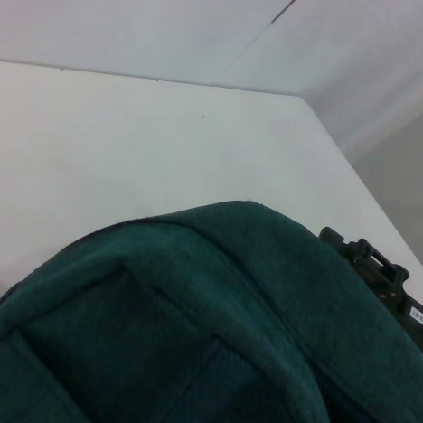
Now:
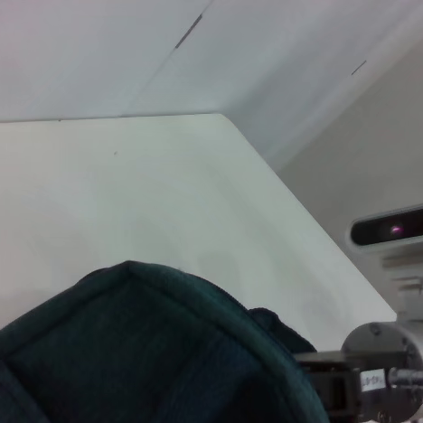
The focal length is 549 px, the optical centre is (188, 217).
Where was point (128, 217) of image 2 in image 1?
[209, 176]
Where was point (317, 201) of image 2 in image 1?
[379, 204]
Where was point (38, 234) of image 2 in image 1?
[131, 176]
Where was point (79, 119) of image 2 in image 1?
[171, 82]
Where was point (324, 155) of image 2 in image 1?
[392, 159]
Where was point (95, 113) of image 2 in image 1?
[187, 78]
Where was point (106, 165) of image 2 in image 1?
[192, 127]
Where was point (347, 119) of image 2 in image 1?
[421, 125]
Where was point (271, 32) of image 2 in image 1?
[362, 19]
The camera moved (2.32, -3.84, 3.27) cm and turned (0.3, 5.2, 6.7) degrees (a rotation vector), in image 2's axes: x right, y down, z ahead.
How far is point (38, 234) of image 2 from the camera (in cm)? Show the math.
In image 1: (131, 176)
Lens distortion: small
Corrected for the turn = (131, 176) rotated by (-0.3, -5.2, -6.7) degrees = (76, 188)
Disparity in y = 188 − 234 = -46 px
Pixels from centre = 188 − 217 = -29 px
Depth = (focal length × move down − pixels from centre × move ahead) ÷ disparity = (549 × (-3.84) − (-29) × 3.27) ÷ (-46) = (-2108.16 − (-94.83)) ÷ (-46) = -2013.33 ÷ (-46) = 43.8 cm
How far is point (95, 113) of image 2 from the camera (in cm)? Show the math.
In image 1: (187, 78)
Lens distortion: small
Corrected for the turn = (187, 78) rotated by (-0.3, -5.2, -6.7) degrees = (121, 84)
Disparity in y = 84 − 113 = -29 px
Pixels from centre = 84 − 217 = -133 px
Depth = (focal length × move down − pixels from centre × move ahead) ÷ disparity = (549 × (-3.84) − (-133) × 3.27) ÷ (-29) = (-2108.16 − (-434.91)) ÷ (-29) = -1673.25 ÷ (-29) = 57.7 cm
